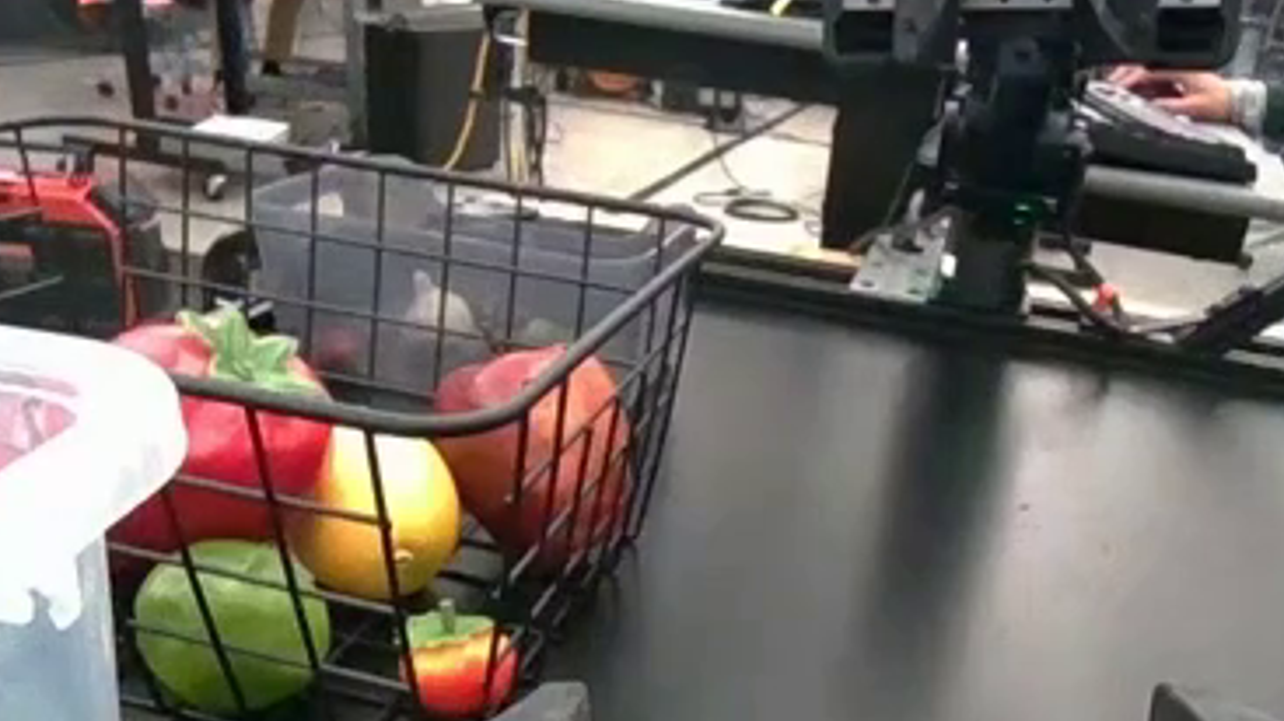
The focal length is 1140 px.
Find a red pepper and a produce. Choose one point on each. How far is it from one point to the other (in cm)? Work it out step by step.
Red pepper: pixel (463, 684), depth: about 33.3 cm
Produce: pixel (253, 607), depth: about 31.0 cm
Difference across the image: about 5.7 cm
Depth difference = 33.3 - 31.0 = 2.3 cm
Distance = sqrt(difference across the image^2 + depth difference^2) = sqrt(5.7^2 + 2.3^2) = 6.1 cm
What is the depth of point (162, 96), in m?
4.428
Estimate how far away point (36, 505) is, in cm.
14.3
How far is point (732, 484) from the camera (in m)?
0.507
